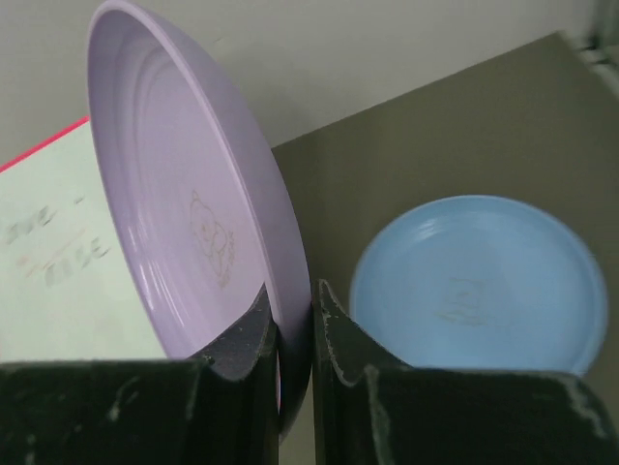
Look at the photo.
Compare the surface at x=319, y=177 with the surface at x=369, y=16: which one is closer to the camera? The surface at x=369, y=16.
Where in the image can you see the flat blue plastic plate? x=479, y=286
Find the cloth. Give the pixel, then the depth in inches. I can't tell, because I don't see any cloth.
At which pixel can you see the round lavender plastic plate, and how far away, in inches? x=193, y=213, 7 inches
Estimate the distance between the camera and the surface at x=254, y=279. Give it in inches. 7 inches.
